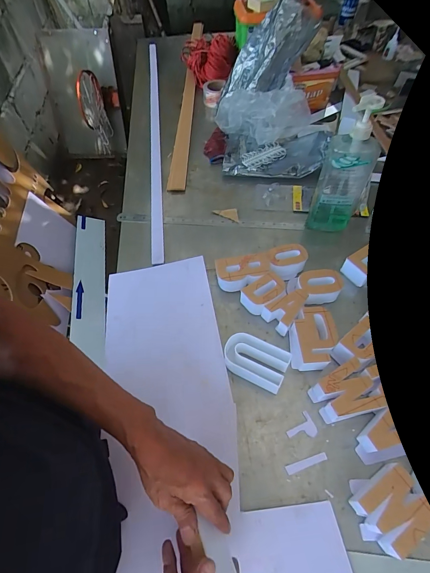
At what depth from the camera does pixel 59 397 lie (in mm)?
336

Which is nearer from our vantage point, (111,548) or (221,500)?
(111,548)

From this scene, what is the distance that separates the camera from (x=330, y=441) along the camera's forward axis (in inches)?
18.73

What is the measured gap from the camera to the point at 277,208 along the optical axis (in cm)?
77.2

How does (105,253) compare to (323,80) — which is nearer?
(323,80)

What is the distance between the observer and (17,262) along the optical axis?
4.255 feet

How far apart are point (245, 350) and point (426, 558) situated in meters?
0.36

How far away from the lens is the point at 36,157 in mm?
1720

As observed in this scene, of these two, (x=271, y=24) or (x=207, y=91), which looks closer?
(x=271, y=24)

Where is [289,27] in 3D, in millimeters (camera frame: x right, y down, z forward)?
(204, -705, 814)

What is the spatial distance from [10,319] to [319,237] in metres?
0.66

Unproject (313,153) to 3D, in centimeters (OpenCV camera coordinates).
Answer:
(28.2, -38.2, 85.8)

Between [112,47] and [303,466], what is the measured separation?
7.395 feet

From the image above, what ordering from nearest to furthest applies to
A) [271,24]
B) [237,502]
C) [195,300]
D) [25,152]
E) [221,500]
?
[221,500]
[237,502]
[195,300]
[271,24]
[25,152]

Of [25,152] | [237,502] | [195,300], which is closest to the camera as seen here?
[237,502]

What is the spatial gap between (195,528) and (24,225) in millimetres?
1475

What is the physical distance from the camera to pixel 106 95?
1.84 meters

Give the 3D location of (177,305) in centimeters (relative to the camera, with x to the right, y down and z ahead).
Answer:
(-7.7, 3.8, 61.1)

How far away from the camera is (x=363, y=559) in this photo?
0.40 meters

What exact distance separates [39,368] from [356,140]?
0.62 metres

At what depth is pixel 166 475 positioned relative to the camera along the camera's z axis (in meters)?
0.33

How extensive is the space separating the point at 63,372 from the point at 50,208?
60.99 inches

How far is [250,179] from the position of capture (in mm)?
834
